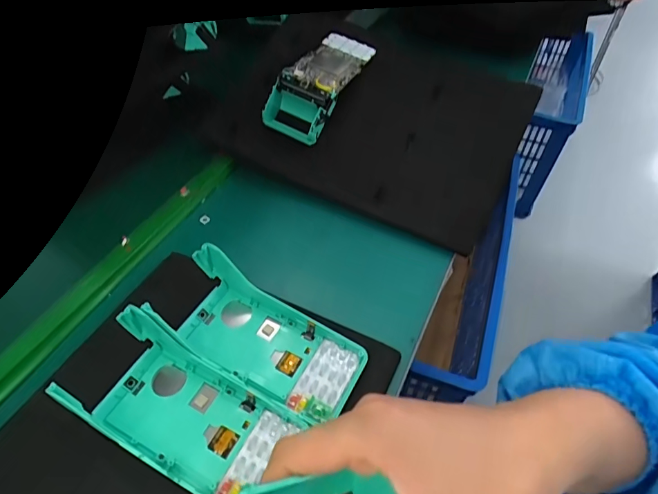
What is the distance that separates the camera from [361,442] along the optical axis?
0.18 meters

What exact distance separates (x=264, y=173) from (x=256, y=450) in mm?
308

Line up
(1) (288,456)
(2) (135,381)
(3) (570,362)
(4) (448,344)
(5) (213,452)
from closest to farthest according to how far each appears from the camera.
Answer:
(1) (288,456)
(3) (570,362)
(5) (213,452)
(2) (135,381)
(4) (448,344)

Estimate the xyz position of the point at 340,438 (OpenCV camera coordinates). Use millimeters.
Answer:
(5, 82, 183)

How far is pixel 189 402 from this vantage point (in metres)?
0.33

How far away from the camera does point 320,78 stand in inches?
18.70

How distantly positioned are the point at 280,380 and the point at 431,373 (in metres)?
0.45

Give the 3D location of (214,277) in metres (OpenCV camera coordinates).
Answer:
(-0.103, 0.027, 0.383)

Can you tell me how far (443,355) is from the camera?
1054mm

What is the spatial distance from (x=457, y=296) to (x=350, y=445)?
36.05 inches

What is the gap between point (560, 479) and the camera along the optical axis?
0.619 feet

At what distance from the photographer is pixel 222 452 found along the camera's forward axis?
0.30m

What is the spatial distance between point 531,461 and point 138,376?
0.29 m

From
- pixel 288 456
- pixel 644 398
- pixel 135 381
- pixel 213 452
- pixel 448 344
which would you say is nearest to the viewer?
pixel 288 456

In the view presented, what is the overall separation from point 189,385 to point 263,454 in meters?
0.08

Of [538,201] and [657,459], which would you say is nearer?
[657,459]

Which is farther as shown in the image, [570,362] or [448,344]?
[448,344]

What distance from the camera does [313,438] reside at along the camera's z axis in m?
0.19

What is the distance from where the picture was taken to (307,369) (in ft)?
1.13

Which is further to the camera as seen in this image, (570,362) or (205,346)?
(205,346)

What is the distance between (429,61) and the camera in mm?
653

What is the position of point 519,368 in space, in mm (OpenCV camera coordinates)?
(133, 84, 296)

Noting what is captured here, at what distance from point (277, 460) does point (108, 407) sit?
20.0 cm
